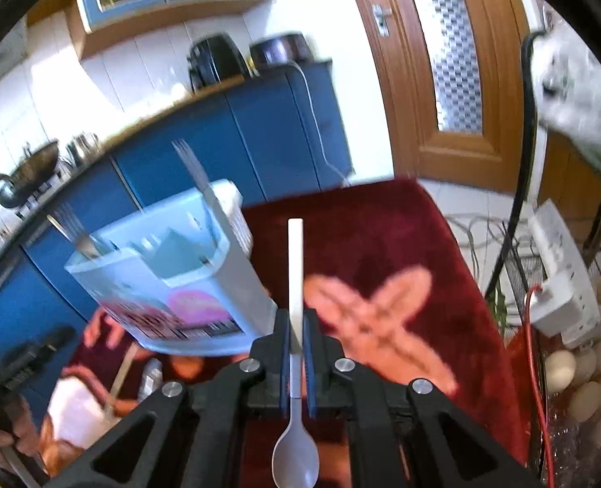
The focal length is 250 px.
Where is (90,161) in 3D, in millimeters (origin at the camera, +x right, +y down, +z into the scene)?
(-573, -235, 488)

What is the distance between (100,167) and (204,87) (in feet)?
2.246

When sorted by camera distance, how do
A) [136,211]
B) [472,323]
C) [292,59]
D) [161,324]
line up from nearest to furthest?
[472,323]
[161,324]
[136,211]
[292,59]

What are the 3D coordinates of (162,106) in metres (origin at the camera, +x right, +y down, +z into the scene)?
(-0.580, -0.592, 0.839)

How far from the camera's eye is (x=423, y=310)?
0.674 feet

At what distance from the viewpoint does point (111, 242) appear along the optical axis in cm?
22.7

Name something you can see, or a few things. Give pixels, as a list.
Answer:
- box [177,271]
- wire rack [515,284]
- white plastic spoon [295,379]

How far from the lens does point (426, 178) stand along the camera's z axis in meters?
1.333

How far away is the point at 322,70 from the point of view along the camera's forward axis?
117.5 cm

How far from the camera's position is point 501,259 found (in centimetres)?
31.3

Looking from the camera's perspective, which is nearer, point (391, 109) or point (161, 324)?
point (161, 324)

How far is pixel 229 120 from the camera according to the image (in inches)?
33.26

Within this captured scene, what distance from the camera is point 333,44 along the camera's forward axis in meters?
1.092

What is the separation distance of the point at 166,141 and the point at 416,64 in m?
1.175

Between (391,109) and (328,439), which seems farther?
(391,109)

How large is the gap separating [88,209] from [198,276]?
0.650 metres

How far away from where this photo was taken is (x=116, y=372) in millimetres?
227

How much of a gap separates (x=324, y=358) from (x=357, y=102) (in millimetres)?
1529
